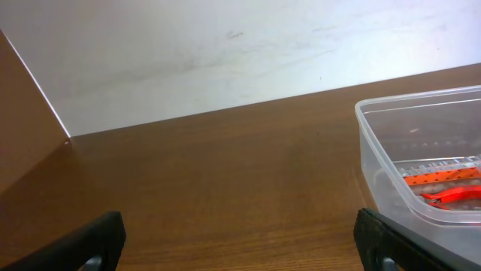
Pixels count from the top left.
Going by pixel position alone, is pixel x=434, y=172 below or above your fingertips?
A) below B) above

B

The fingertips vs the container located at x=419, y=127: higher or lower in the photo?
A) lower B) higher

A

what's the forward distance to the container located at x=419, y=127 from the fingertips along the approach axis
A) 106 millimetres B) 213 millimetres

B

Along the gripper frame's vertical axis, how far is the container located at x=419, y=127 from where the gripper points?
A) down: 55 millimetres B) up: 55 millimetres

A

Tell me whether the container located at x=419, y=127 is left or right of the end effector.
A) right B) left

A

